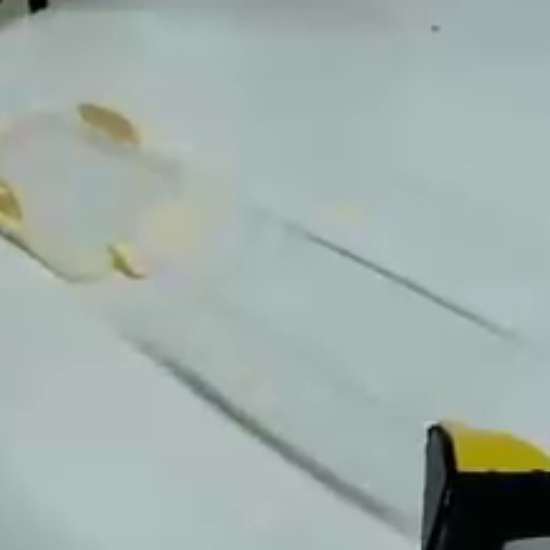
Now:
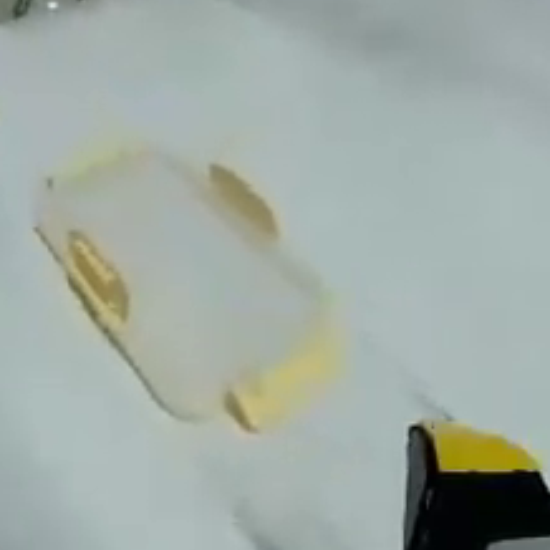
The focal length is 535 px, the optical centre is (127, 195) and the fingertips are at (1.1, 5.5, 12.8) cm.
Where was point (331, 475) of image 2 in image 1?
[213, 295]
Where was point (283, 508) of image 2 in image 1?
[170, 324]
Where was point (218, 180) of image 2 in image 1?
[87, 115]
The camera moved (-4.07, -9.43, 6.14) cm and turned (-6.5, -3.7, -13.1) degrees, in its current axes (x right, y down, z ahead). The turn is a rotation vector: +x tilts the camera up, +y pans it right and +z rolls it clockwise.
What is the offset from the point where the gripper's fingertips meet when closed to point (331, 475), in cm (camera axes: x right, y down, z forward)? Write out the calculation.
In image 1: (213, 295)
Lens distortion: too large to triangulate
Depth ≈ 20.1 cm
Right of the camera ≈ 9.1 cm
Down from the camera ≈ 12.4 cm
From the fingertips = (right, down, depth) − fingertips = (9.1, 12.4, 20.1) − (1.1, 5.5, 12.8) = (8.0, 6.9, 7.3) cm
If I closed now, would that point be between the fingertips? no
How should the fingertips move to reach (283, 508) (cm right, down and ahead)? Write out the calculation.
In image 1: (170, 324)
Lens distortion: too large to triangulate
Depth ≈ 19.2 cm
Right of the camera ≈ 6.6 cm
Down from the camera ≈ 13.3 cm
From the fingertips = (right, down, depth) − fingertips = (6.6, 13.3, 19.2) − (1.1, 5.5, 12.8) = (5.5, 7.8, 6.4) cm
If I closed now, would that point be between the fingertips? no
